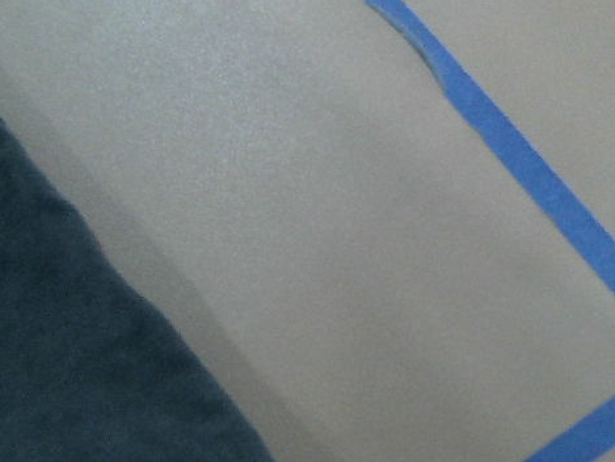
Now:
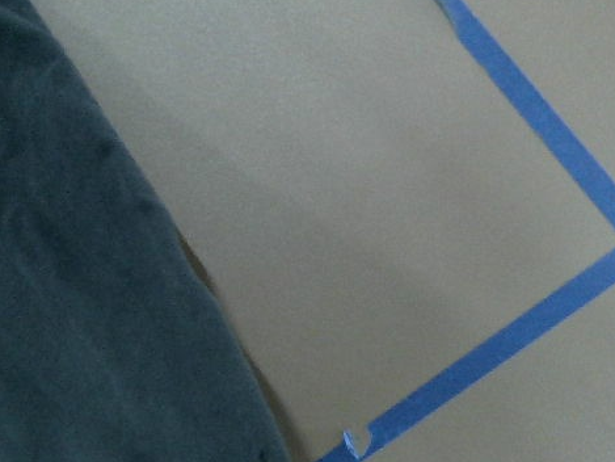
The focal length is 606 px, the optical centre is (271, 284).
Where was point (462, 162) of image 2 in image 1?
[450, 242]
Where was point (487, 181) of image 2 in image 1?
[482, 268]
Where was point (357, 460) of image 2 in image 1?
out of view
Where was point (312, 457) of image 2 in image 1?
out of view
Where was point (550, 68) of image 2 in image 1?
[557, 135]
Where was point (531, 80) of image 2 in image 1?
[535, 147]
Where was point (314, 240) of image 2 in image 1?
[258, 333]
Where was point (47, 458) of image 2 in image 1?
out of view
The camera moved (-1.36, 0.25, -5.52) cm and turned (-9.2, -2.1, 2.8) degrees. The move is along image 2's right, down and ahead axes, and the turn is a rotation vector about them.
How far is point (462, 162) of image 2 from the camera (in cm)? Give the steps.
In image 1: (450, 242)
Lens distortion: small
Corrected for the turn = (450, 242) rotated by (9.2, 2.1, -2.8) degrees = (475, 131)
Shift in y = 131 - 162 = -31 px
Pixels from centre = 131 - 284 = -153 px
Depth = (focal length * move down - pixels from centre * move ahead) / shift = (606 * 0.25 - (-153) * (-5.52)) / (-31) = (151.5 - 844.56) / (-31) = -693.06 / (-31) = 22.4 cm
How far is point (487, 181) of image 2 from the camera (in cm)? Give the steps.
In image 1: (482, 268)
Lens distortion: small
Corrected for the turn = (482, 268) rotated by (9.2, 2.1, -2.8) degrees = (508, 157)
Shift in y = 157 - 181 = -24 px
Pixels from centre = 157 - 284 = -127 px
Depth = (focal length * move down - pixels from centre * move ahead) / shift = (606 * 0.25 - (-127) * (-5.52)) / (-24) = (151.5 - 701.04) / (-24) = -549.54 / (-24) = 22.9 cm
